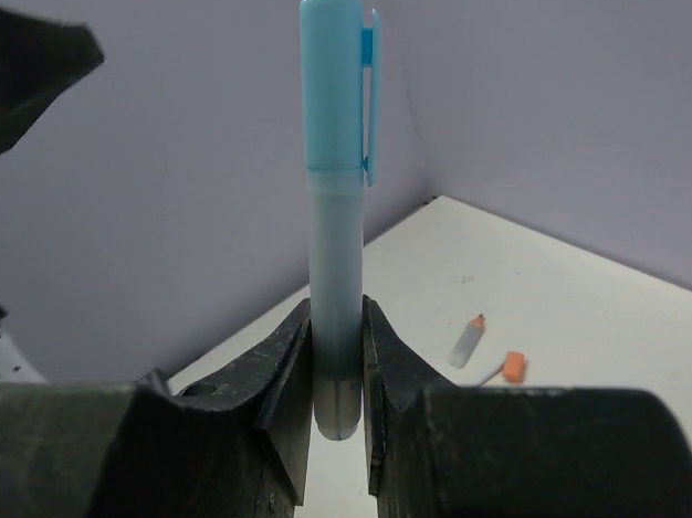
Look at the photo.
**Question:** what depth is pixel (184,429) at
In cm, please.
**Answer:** 4.2 centimeters.

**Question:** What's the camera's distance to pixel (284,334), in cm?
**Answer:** Its depth is about 10.7 centimeters.

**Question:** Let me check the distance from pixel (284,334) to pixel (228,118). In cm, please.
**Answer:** It comes to 70.6 centimeters.

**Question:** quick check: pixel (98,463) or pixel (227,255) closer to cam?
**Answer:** Going with pixel (98,463).

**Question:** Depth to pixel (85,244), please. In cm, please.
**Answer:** Pixel (85,244) sits about 69.0 centimeters away.

